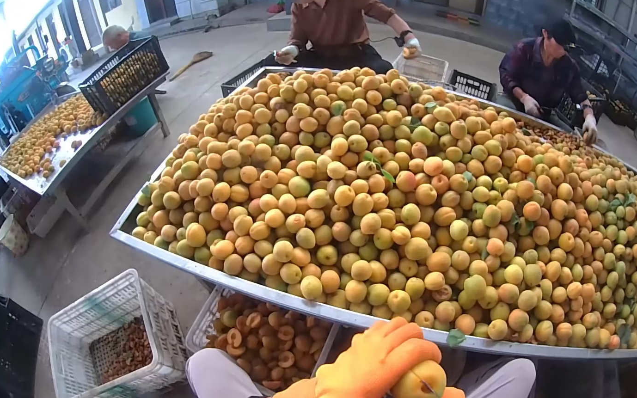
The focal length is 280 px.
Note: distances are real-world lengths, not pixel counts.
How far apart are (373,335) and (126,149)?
73.15 inches

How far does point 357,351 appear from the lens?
210 millimetres

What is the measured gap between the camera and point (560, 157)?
521 millimetres

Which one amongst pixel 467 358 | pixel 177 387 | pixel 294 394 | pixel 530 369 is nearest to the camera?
pixel 294 394

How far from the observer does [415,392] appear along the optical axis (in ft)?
0.556

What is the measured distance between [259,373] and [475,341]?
508 mm

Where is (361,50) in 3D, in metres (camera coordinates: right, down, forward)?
(0.213, -0.784, 1.334)

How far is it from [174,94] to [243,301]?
1.974m

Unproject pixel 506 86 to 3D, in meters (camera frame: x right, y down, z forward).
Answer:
(0.951, -0.612, 1.147)

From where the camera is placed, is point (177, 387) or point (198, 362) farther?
point (177, 387)

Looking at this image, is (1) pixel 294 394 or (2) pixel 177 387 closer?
(1) pixel 294 394

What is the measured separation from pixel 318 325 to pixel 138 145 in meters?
1.539

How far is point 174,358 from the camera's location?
0.674m

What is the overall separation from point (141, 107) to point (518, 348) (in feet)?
7.429

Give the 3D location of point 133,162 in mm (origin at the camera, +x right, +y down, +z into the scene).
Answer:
(-1120, -244, 1441)

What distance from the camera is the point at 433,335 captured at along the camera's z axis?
446mm

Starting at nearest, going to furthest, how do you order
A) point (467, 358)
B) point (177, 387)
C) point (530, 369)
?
point (530, 369) < point (467, 358) < point (177, 387)

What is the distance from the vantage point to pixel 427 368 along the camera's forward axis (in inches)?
7.01

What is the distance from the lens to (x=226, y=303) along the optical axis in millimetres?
726

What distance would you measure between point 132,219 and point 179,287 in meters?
0.416

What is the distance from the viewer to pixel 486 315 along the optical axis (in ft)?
1.602

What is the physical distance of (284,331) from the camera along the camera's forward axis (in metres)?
0.657
